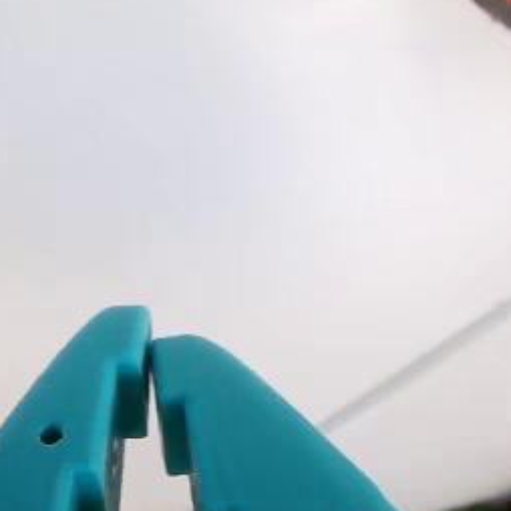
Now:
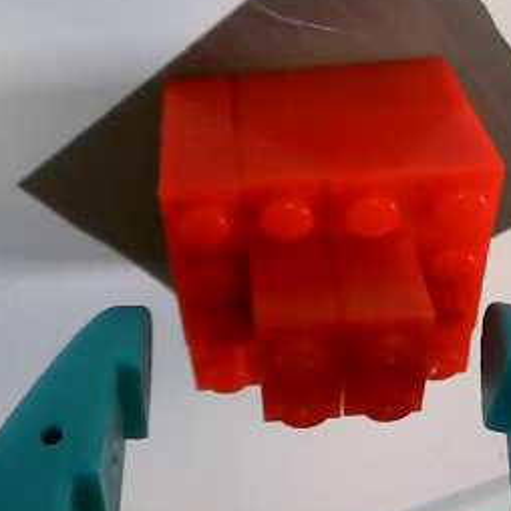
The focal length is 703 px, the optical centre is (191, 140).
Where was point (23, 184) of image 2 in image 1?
out of view
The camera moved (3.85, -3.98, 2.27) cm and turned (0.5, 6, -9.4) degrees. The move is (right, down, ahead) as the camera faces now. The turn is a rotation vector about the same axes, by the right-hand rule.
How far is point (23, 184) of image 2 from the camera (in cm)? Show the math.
Match in image 1: out of view, so can't triangulate
Depth: about 8.8 cm
